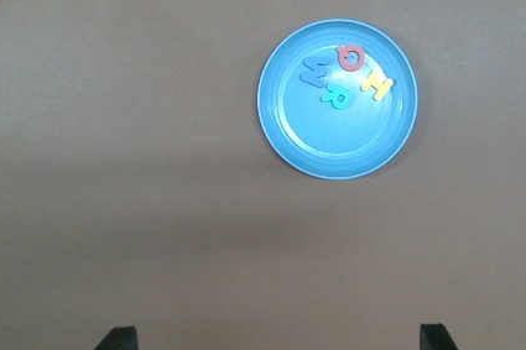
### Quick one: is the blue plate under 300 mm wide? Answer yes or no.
Yes.

